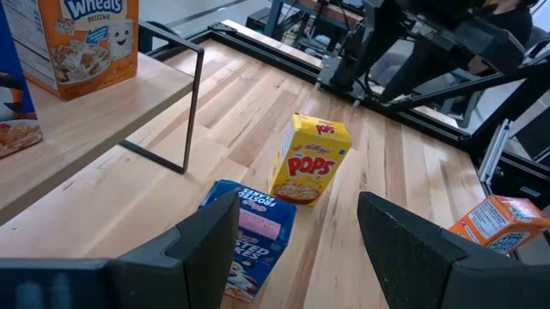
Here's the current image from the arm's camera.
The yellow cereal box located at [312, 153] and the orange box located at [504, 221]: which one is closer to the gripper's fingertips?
The yellow cereal box.
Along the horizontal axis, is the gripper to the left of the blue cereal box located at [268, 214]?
No.
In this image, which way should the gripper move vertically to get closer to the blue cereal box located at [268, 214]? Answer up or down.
Down.
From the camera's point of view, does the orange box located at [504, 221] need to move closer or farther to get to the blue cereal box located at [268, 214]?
Closer.
